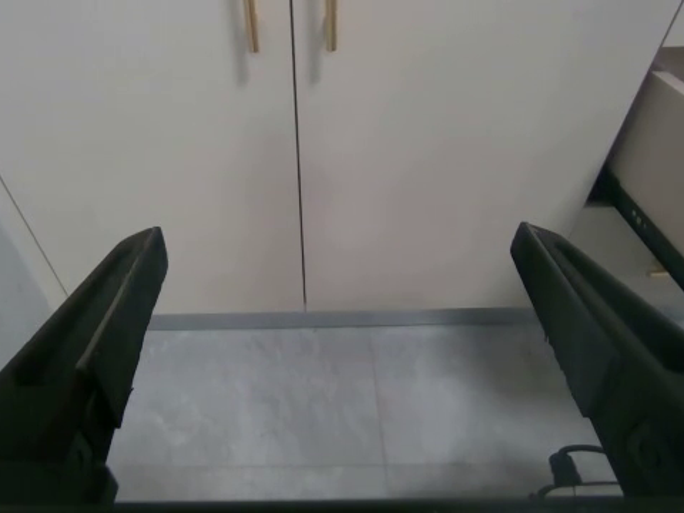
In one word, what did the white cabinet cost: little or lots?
Unknown
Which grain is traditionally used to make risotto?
Short-grain rice, such as arborio.
The spot at pixel 61,138 — depth?
57.9 cm
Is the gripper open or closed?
It is open.
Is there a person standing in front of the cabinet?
No, there is nobody in front of the cabinet.
